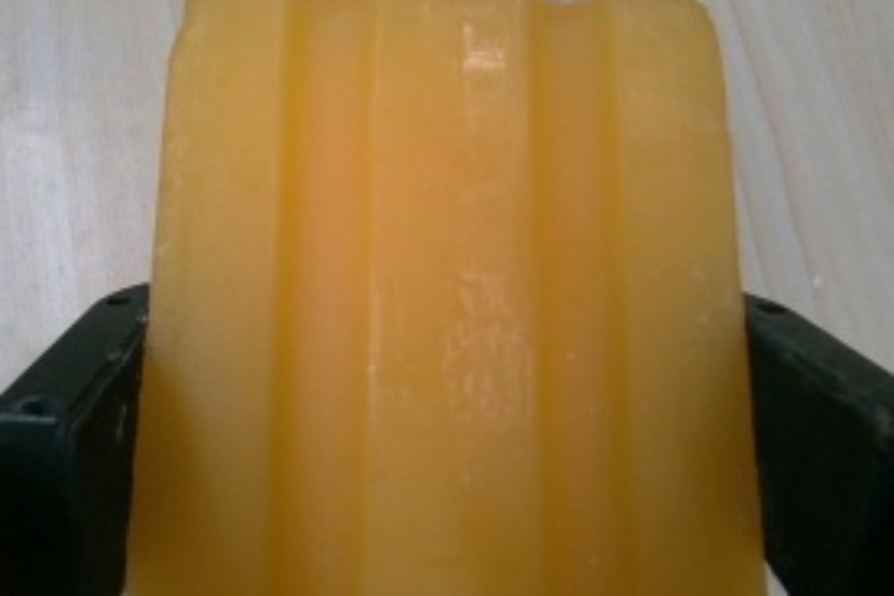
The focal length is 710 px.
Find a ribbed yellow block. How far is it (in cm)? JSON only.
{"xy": [445, 461], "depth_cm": 7.3}
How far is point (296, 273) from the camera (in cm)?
7.8
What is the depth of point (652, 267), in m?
0.077
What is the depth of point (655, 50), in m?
0.083
